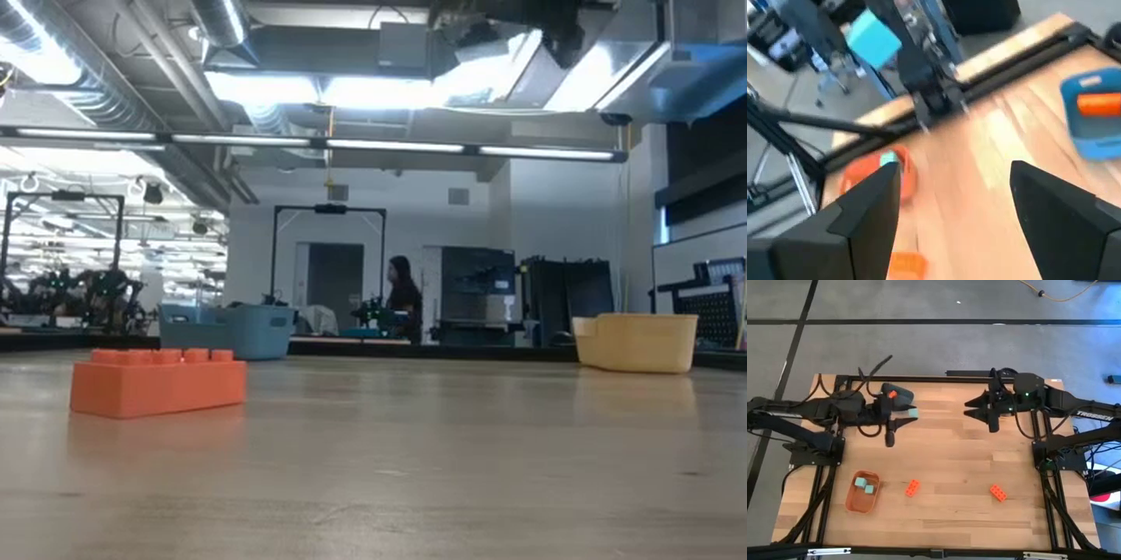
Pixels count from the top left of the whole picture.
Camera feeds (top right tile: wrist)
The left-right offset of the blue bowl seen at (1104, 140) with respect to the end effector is 0.23 meters right.
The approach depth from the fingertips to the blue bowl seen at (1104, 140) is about 0.28 meters.
